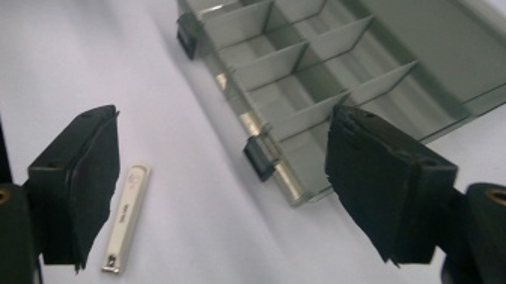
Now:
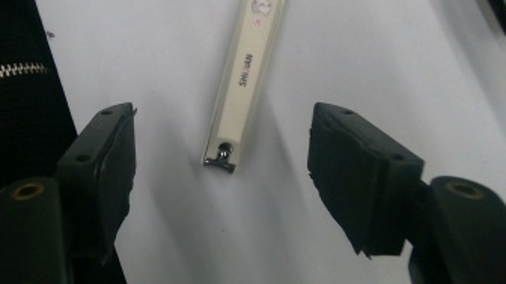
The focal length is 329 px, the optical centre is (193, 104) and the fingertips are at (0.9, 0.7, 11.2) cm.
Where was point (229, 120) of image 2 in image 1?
[113, 242]
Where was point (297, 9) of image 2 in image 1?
[158, 175]
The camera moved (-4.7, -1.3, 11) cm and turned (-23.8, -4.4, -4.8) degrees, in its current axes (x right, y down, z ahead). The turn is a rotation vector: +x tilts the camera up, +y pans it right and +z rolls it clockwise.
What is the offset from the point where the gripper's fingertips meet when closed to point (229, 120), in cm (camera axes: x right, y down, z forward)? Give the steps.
Match in image 1: (113, 242)
Lens distortion: small
Corrected for the turn = (113, 242) rotated by (23.8, 4.4, 4.8) degrees = (140, 92)
Parallax in x = 140 - 229 = -89 px
Pixels from centre = 140 - 193 = -53 px
Depth = (focal length * move right - pixels from centre * move ahead) / parallax = (329 * (-4.7) - (-53) * 11) / (-89) = (-1546.3 - (-583)) / (-89) = -963.3 / (-89) = 10.8 cm
Right of the camera = (x - centre x) * depth / focal length = (229 - 193) * 10.8 / 329 = 1.2 cm
Down from the camera = (y - centre y) * depth / focal length = (120 - 104) * 10.8 / 329 = 0.5 cm
Offset = (right, down, depth) - fingertips = (1.2, 0.5, 10.8) - (0.9, 0.7, 11.2) = (0.3, -0.2, -0.4) cm
Between the fingers? yes
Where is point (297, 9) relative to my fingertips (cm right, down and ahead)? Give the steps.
Match in image 1: (158, 175)
Lens distortion: small
Corrected for the turn = (158, 175) rotated by (23.8, 4.4, 4.8) degrees = (184, 34)
Parallax in x = 184 - 297 = -113 px
Pixels from centre = 184 - 193 = -9 px
Depth = (focal length * move right - pixels from centre * move ahead) / parallax = (329 * (-4.7) - (-9) * 11) / (-113) = (-1546.3 - (-99)) / (-113) = -1447.3 / (-113) = 12.8 cm
Right of the camera = (x - centre x) * depth / focal length = (297 - 193) * 12.8 / 329 = 4.0 cm
Down from the camera = (y - centre y) * depth / focal length = (9 - 104) * 12.8 / 329 = -3.7 cm
Offset = (right, down, depth) - fingertips = (4.0, -3.7, 12.8) - (0.9, 0.7, 11.2) = (3.1, -4.4, 1.6) cm
Between the fingers? no
